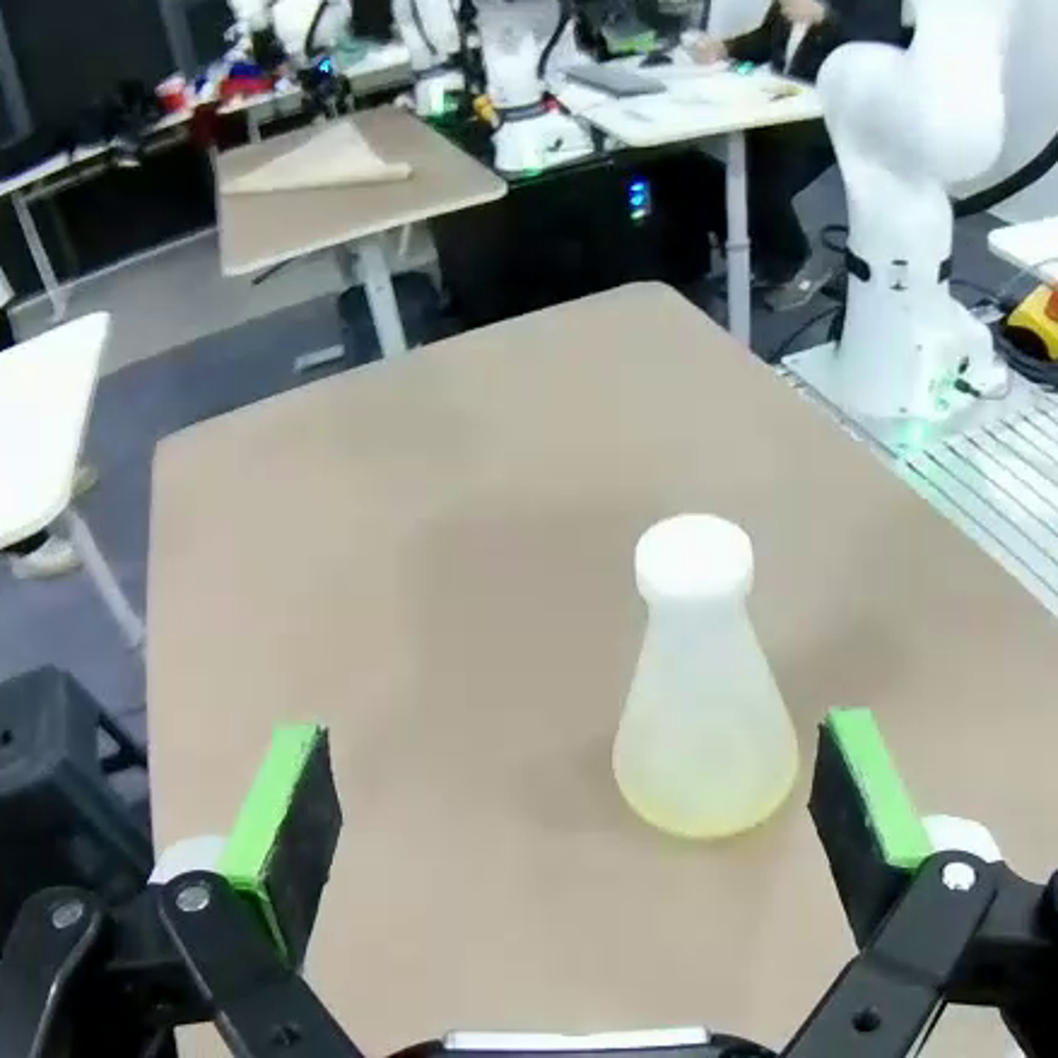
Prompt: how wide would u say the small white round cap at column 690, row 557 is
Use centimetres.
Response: 5 centimetres

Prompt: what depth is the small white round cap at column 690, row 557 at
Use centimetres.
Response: 37 centimetres

